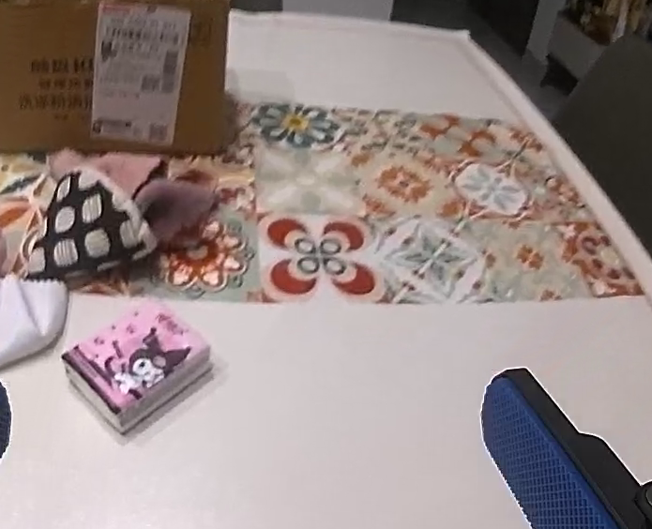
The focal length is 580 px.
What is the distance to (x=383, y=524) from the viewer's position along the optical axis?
288mm

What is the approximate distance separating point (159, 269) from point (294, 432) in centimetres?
15.4

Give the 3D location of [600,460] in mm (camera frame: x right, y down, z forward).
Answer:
(45, 32, 83)

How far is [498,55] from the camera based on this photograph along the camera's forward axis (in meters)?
2.864

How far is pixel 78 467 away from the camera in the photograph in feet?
0.908

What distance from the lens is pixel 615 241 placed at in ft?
1.654

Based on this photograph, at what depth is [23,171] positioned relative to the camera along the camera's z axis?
45.0cm

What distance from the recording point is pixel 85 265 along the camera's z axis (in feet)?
1.168

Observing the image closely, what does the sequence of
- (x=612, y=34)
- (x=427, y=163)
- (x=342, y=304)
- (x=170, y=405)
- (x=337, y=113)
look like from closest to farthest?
(x=170, y=405) < (x=342, y=304) < (x=427, y=163) < (x=337, y=113) < (x=612, y=34)

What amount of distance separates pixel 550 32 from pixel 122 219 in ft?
9.115

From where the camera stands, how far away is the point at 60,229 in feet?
1.166

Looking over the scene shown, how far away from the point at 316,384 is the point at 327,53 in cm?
51.1

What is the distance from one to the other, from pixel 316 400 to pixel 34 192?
28.8cm

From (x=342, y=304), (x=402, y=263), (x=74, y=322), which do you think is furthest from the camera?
(x=402, y=263)

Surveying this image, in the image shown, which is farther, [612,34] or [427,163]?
[612,34]

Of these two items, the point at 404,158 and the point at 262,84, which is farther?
the point at 262,84

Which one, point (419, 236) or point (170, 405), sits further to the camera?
point (419, 236)

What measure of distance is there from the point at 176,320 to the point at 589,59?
7.900 ft

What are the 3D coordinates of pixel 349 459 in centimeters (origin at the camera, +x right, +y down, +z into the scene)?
(1.5, 11.0, 31.4)

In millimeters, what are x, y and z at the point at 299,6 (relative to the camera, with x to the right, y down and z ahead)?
(-63, -755, 1581)

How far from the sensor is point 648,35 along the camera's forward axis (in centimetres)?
222.3

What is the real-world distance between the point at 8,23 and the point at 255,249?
0.879ft

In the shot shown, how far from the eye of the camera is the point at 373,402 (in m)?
0.345
